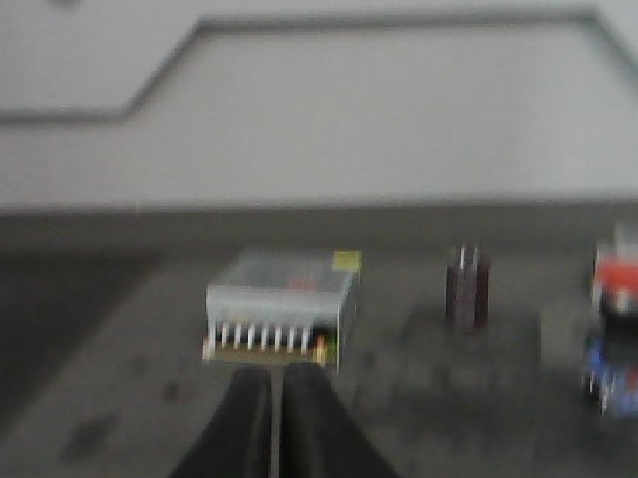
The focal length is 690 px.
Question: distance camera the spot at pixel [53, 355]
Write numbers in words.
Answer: Forty-eight centimetres

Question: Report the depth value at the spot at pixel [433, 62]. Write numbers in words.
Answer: Ninety-four centimetres

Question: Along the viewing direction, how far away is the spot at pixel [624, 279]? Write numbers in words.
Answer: Forty centimetres

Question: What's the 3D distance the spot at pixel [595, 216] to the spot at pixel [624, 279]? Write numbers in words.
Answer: Fifty-two centimetres

